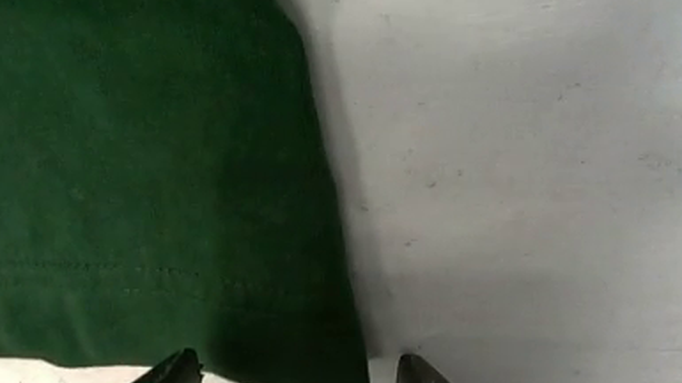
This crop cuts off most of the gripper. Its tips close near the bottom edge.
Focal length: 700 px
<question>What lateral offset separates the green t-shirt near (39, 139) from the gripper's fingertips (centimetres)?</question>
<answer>5.1 left</answer>
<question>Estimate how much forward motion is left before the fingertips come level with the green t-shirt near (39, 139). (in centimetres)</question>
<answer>2.8</answer>
